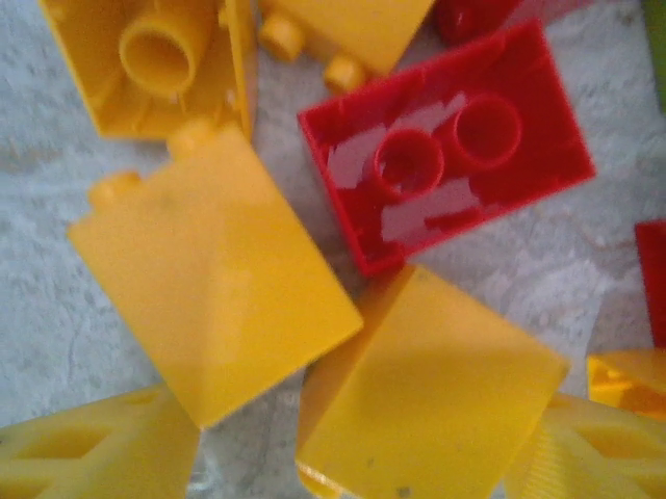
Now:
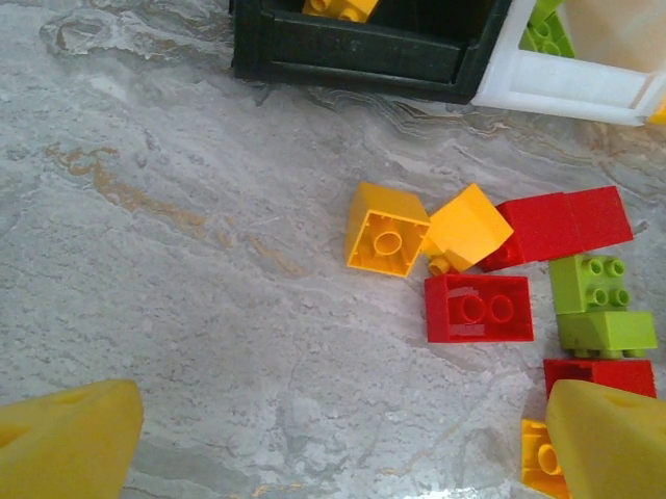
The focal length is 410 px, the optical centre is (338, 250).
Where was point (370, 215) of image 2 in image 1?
out of view
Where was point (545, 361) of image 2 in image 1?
[640, 227]
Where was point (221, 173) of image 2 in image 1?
out of view
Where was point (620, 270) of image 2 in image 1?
out of view
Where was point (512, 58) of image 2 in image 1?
out of view
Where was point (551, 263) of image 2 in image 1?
out of view
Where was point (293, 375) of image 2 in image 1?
[74, 360]
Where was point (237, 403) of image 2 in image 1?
out of view
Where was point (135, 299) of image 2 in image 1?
out of view
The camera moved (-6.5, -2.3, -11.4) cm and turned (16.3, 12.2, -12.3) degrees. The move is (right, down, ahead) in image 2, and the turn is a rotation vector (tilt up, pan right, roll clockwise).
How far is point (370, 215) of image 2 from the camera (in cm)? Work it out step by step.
In image 1: out of view, so can't triangulate
Depth ≈ 18.9 cm
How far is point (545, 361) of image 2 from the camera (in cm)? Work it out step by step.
In image 1: (640, 227)
Lens distortion: small
With the camera's turn undone = (640, 227) rotated by (-16.3, -12.2, 12.3) degrees = (518, 392)
Parallax in y = 392 - 361 = 31 px
Pixels from centre = 392 - 250 = 142 px
Depth = (focal length × move down - pixels from centre × move ahead) / parallax = (410 × (-2.3) - 142 × (-11.4)) / 31 = (-943 - (-1618.8)) / 31 = 675.8 / 31 = 21.8 cm
